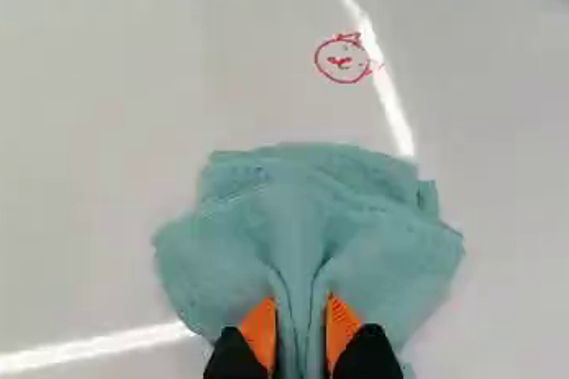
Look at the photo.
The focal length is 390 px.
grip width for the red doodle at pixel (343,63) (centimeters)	3.9
